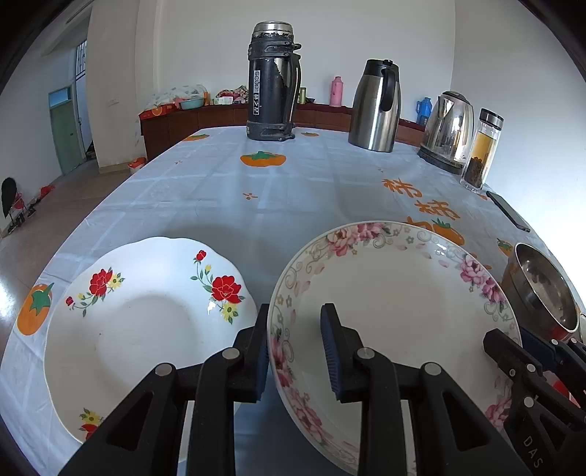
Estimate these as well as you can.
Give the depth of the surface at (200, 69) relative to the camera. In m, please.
I'd estimate 1.798 meters.

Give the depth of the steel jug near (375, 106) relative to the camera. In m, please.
Somewhere near 0.442 meters.

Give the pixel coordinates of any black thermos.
(273, 81)

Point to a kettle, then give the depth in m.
(449, 132), 0.460 meters

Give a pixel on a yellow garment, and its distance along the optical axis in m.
I don't see the yellow garment anywhere in the frame.

